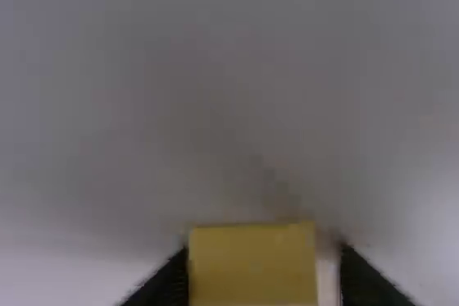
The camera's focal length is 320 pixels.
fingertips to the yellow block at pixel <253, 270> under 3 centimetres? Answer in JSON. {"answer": true}
